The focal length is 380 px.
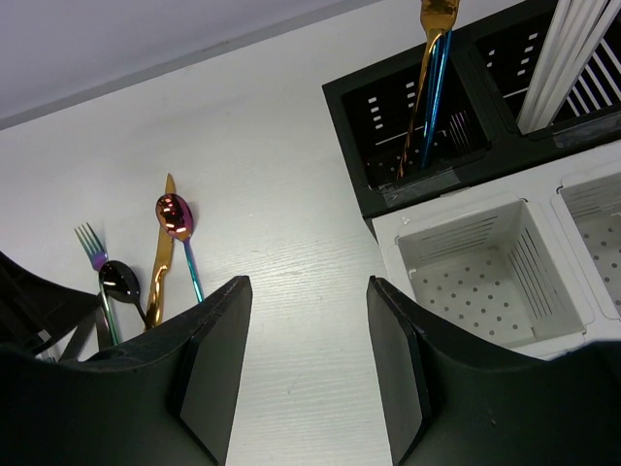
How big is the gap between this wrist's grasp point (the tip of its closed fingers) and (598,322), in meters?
0.147

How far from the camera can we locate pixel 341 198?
385mm

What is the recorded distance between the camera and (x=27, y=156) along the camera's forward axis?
55.2 centimetres

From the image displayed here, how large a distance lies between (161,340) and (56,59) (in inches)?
23.35

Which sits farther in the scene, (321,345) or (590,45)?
(321,345)

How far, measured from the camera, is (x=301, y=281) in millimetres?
375

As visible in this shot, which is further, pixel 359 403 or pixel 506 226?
pixel 359 403

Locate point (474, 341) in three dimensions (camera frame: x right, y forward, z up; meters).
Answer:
(0.036, 0.082, -0.024)

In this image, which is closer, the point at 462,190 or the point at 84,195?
the point at 462,190

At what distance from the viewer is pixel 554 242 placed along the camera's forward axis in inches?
7.83

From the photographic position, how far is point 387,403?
11.0 cm

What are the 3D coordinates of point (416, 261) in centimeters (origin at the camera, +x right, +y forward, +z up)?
(8.3, 29.0, -2.3)

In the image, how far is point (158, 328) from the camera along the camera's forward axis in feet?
0.304

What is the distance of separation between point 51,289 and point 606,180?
42.6 centimetres

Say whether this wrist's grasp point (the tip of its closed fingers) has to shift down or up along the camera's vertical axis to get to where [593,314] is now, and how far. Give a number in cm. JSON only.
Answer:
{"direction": "down", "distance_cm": 2.0}

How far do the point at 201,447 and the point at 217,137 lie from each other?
0.410 meters

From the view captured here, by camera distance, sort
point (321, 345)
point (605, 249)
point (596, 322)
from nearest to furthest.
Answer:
point (596, 322) → point (605, 249) → point (321, 345)

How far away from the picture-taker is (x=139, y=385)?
5.6 centimetres

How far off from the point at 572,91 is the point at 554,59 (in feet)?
0.158

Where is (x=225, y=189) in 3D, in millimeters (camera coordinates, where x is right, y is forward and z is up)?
(-92, 430, 47)

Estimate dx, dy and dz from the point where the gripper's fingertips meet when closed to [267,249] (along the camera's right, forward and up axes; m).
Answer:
(-0.041, 0.246, 0.002)

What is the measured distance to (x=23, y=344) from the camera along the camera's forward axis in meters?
0.292

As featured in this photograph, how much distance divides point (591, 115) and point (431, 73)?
0.094m

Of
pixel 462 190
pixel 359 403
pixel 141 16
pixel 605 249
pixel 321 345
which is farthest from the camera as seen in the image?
pixel 141 16

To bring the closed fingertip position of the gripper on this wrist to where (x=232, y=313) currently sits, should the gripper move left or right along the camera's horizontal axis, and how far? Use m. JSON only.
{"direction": "left", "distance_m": 0.023}

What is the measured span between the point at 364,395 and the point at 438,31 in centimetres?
28.4

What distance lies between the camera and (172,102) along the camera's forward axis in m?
0.492
